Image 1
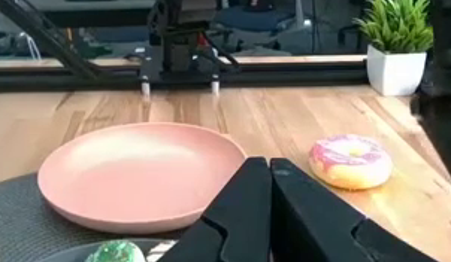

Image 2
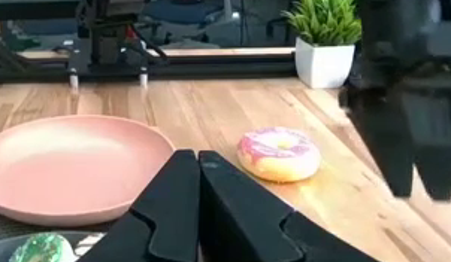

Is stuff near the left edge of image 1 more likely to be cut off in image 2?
yes
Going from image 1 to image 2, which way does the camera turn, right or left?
right
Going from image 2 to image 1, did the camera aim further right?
no
